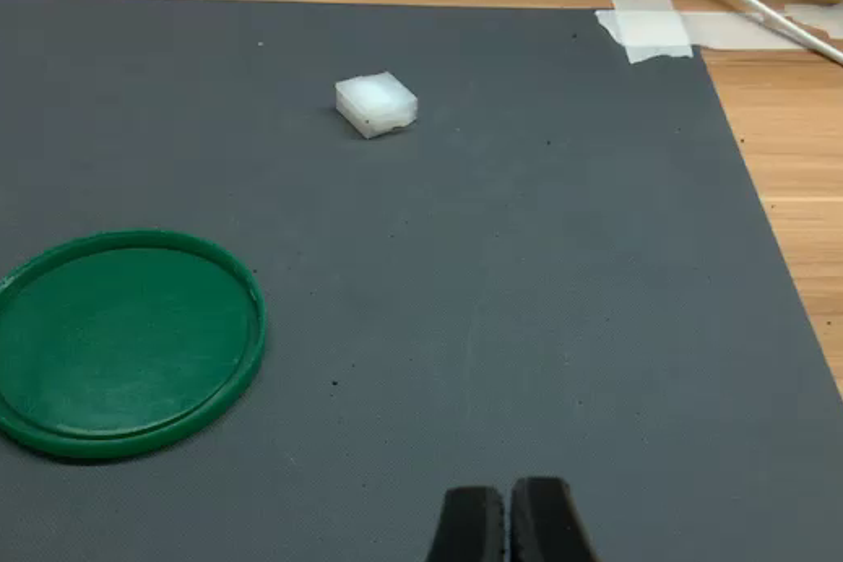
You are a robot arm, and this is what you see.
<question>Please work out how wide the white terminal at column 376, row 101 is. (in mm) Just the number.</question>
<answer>29</answer>
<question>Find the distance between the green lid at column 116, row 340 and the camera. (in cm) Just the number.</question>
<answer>29.5</answer>
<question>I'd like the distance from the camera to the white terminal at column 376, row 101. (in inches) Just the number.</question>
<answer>14.7</answer>
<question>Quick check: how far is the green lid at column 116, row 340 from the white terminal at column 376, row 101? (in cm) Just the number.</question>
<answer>13.6</answer>
